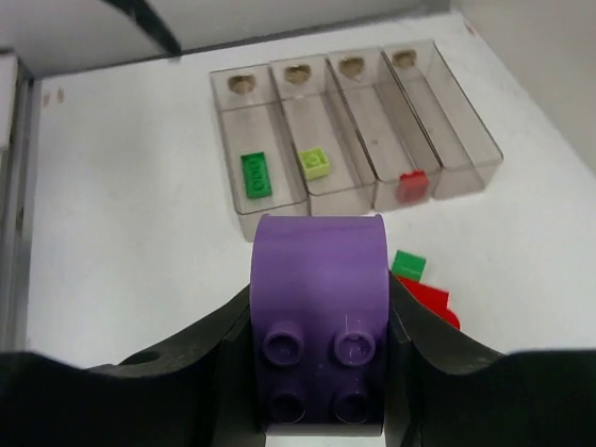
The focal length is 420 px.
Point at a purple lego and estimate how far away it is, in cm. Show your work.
Pixel: (320, 272)
Edges: (319, 217), (319, 432)
Size in pixels = 432 - 217 = 215 px
Actual size ≈ 5.6 cm
Distance from the camera = focal length × actual size / size in pixels = 420 × 5.6 / 215 = 10.9 cm
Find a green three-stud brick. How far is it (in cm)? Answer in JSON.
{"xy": [253, 165], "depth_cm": 53.0}
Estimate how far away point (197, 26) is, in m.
0.719
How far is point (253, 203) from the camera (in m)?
0.512
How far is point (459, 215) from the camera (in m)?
0.517
